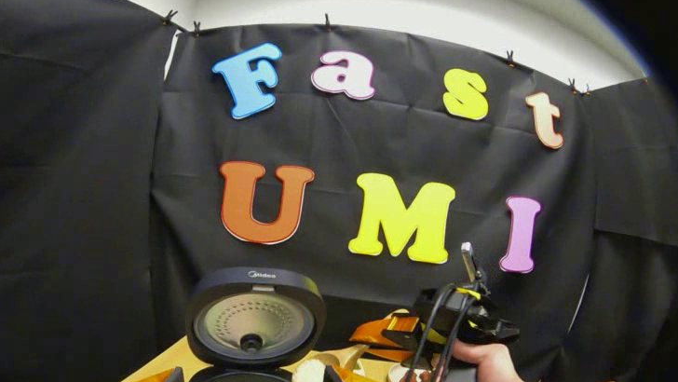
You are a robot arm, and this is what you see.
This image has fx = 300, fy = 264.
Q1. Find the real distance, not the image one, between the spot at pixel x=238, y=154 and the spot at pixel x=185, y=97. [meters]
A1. Best guess: 0.342 meters.

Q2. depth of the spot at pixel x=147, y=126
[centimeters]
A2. The camera is 86.6 centimeters from the spot at pixel x=147, y=126.

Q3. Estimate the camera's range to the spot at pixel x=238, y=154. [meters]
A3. 0.963 meters or so.

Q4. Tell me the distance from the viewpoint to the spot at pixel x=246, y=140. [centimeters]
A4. I'd say 96.8 centimeters.

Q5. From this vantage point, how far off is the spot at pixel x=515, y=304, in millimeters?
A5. About 852 millimeters from the camera.

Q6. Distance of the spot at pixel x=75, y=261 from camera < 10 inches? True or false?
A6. False

